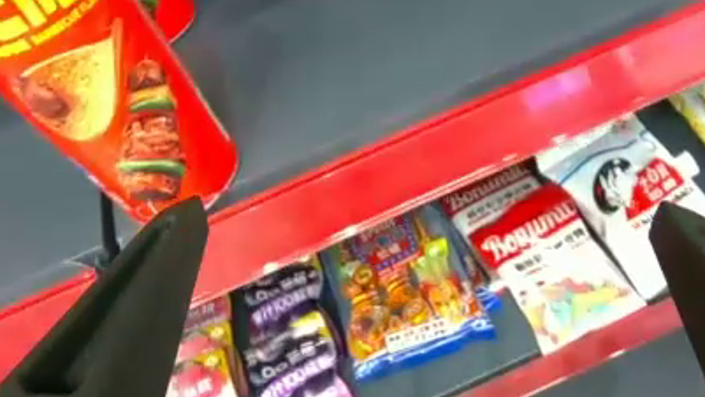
- I need the actual distance from the point at (x=574, y=336) to the point at (x=565, y=104), not the on-screen one. (in cm) Roughly is fine. Leave out the unit.
= 40
- Check whether the distance from the camera to the point at (x=679, y=366) is below 160 cm.
= yes
- Give the 3D distance separating the point at (x=210, y=216) and the point at (x=222, y=230). (in cm) Roughly is fine. Leave out the unit.
= 1
- How far is the point at (x=545, y=162) from where the picture was taken (cm)? Roughly is fine. Leave out the unit.
= 68
- Check which of the point at (x=210, y=216) and the point at (x=574, y=336) is farther from the camera.
= point at (x=574, y=336)
